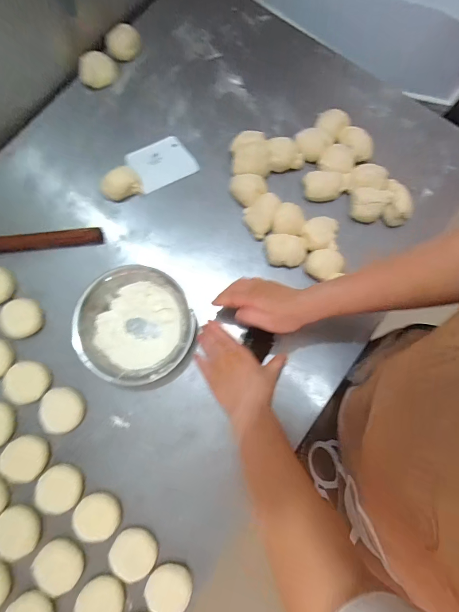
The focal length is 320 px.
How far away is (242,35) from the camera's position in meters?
0.682

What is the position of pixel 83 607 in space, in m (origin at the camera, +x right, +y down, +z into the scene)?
(-0.213, 0.441, 0.461)

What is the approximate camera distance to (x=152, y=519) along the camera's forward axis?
0.507 meters

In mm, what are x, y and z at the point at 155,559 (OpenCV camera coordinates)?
(-113, 387, 483)

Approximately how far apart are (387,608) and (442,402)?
0.156 metres

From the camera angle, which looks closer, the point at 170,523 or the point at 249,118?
the point at 170,523

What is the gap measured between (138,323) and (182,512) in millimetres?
322

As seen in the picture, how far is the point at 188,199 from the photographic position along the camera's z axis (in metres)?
0.625

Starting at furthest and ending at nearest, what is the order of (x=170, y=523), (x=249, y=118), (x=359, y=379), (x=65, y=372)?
(x=249, y=118), (x=65, y=372), (x=170, y=523), (x=359, y=379)

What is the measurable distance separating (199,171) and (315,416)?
510 millimetres

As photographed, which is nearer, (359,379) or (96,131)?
(359,379)

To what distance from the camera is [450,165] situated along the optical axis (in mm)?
648

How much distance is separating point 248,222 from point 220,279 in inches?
4.72

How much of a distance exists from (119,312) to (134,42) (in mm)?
556

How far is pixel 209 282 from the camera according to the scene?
0.605m

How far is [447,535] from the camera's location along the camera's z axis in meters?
0.199

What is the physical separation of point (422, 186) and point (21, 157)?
2.748 feet

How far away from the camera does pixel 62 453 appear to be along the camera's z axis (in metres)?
0.513

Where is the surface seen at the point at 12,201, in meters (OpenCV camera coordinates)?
(-0.491, -0.236, 0.713)

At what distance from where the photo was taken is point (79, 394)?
21.05 inches

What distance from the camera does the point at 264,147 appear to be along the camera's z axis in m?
0.595

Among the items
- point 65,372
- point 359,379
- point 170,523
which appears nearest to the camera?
point 359,379

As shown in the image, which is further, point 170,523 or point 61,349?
point 61,349
